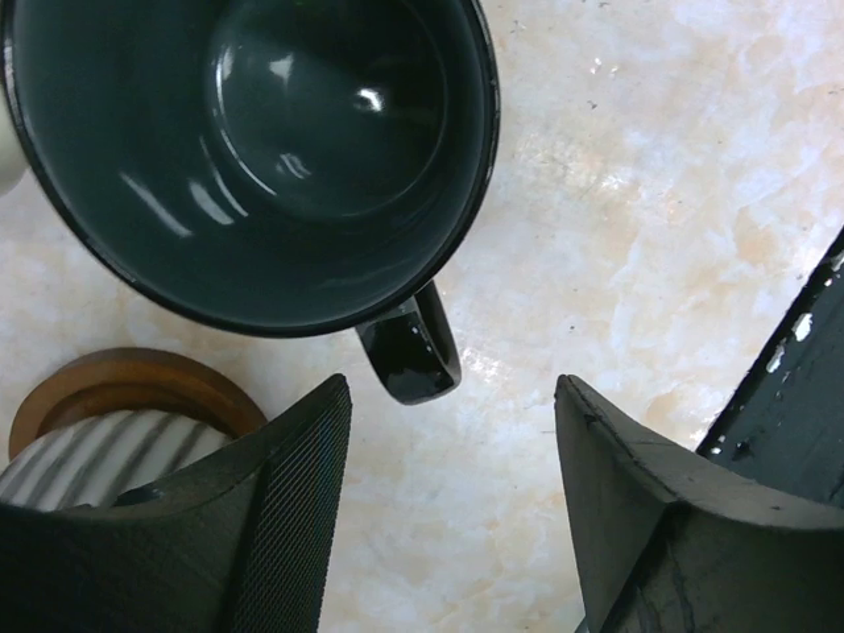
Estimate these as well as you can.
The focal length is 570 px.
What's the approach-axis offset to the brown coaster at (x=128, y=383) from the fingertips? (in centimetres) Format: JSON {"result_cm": 4.0}
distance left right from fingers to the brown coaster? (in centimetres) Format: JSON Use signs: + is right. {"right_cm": -12.6}
